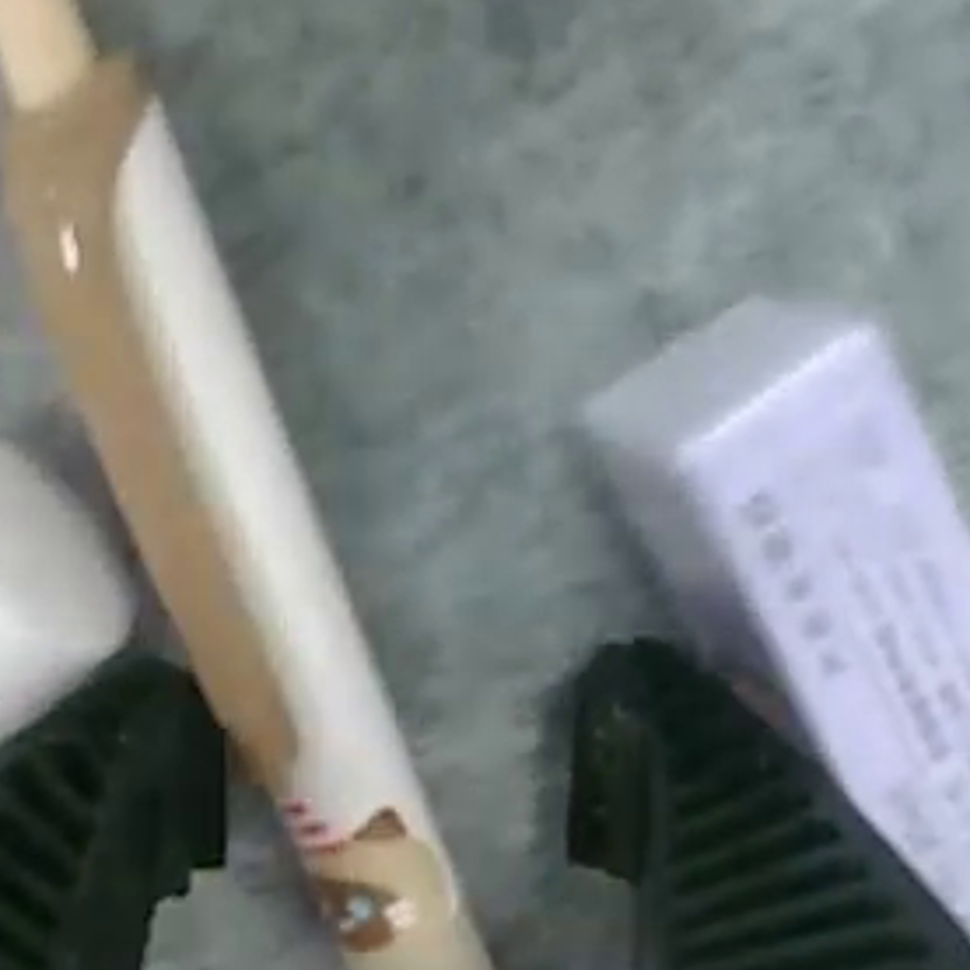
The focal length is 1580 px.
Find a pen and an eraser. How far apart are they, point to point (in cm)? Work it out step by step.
Pen: at (239, 544), depth ≈ 12.4 cm
Eraser: at (884, 663), depth ≈ 12.3 cm
Offset across the image ≈ 5.1 cm
Depth offset = 12.4 − 12.3 = 0.1 cm
Total distance = √(offset across the image² + depth offset²) = √(5.1² + 0.1²) = 5.1 cm
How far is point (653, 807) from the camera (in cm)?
11.2
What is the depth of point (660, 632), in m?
0.145
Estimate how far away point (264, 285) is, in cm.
13.5
